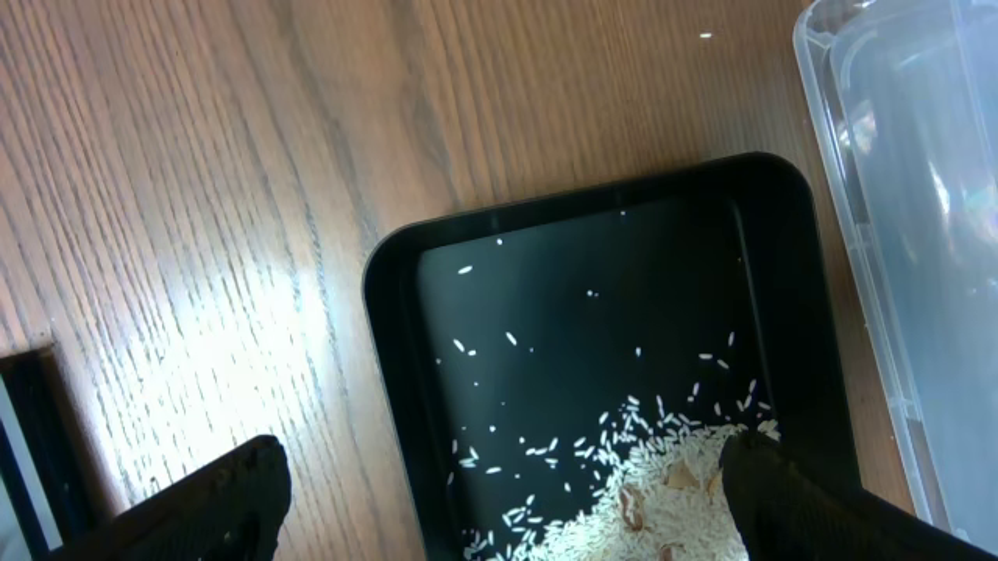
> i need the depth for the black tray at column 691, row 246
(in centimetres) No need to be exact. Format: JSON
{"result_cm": 24}
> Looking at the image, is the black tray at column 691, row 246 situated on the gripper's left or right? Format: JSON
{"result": "right"}
